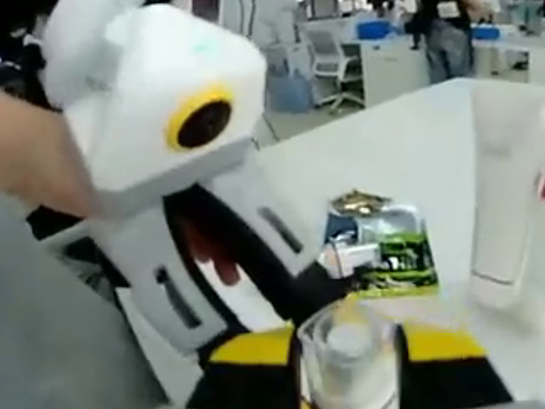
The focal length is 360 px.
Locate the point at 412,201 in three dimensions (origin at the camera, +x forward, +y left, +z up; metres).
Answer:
(0.426, -0.177, 0.002)

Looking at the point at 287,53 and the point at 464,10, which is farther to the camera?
the point at 287,53

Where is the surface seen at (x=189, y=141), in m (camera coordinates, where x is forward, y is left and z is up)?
(0.117, 0.029, 0.021)

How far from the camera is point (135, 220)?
13.4 centimetres

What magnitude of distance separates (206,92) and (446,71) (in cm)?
252.3

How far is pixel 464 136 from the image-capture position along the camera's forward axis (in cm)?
58.1

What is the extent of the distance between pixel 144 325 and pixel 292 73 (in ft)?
12.258

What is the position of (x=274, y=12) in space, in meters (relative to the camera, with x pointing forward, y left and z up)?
(4.034, 0.072, 2.404)

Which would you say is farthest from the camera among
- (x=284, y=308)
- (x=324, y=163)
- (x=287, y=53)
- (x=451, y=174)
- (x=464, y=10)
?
(x=287, y=53)

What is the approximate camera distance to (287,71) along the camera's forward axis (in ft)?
12.462

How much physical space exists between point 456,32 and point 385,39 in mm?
836

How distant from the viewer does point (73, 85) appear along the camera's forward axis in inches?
3.97

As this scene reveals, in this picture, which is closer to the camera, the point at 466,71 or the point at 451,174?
the point at 451,174

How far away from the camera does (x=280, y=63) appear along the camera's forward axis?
12.913 ft

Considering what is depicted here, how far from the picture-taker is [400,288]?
0.983 feet

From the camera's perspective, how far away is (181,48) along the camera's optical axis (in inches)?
3.94

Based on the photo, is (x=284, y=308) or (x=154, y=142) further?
(x=284, y=308)

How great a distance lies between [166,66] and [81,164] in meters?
0.047

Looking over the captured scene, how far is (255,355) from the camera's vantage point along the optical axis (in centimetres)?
9.8

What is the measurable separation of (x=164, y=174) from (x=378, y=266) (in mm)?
261

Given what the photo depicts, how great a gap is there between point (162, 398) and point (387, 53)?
2.967m

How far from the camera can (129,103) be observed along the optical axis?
97 millimetres

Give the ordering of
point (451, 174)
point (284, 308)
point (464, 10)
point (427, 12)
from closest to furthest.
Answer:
point (284, 308)
point (451, 174)
point (464, 10)
point (427, 12)
